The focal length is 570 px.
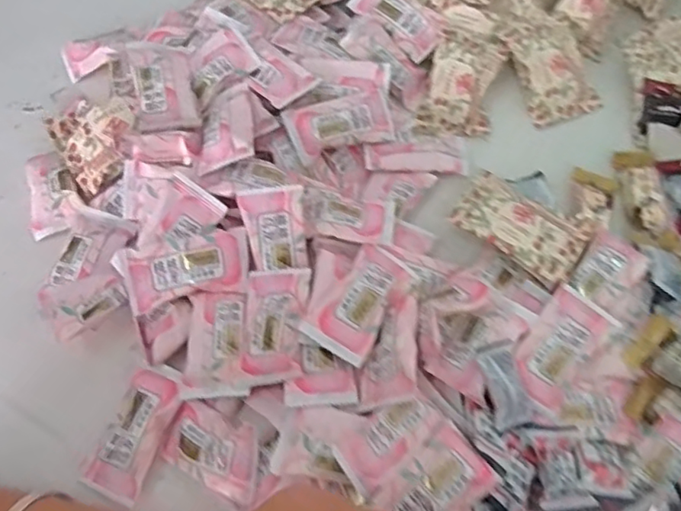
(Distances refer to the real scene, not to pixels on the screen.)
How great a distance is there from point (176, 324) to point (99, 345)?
0.058 m

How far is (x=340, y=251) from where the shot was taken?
0.361m

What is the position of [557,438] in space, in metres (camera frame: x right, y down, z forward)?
(0.119, 0.101, 0.314)

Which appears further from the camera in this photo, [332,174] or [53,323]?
[332,174]

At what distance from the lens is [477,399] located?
1.051ft

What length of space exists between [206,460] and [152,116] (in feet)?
0.728

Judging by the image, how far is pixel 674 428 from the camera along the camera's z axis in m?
0.318

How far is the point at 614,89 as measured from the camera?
1.433ft

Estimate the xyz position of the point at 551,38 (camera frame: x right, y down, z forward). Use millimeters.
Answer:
(159, -164, 430)

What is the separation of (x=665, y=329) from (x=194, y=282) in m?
0.277

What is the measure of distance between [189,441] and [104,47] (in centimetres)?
31.0

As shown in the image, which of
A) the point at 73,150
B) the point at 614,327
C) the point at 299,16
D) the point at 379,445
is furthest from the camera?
the point at 299,16

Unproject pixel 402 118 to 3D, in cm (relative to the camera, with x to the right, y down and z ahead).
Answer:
(4.6, -10.3, 42.9)

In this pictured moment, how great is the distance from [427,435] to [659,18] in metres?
0.400

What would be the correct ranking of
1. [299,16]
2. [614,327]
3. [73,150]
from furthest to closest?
[299,16], [73,150], [614,327]

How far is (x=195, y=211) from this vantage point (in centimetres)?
35.6

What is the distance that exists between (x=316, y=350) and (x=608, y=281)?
0.604ft

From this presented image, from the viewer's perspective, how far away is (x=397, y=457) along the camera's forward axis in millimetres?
296

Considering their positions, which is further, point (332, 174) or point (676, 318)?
point (332, 174)

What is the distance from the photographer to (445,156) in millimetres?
404

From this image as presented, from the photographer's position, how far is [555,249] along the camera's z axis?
35.8 cm

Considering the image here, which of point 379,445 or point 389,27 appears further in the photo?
point 389,27

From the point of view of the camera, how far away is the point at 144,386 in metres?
0.337
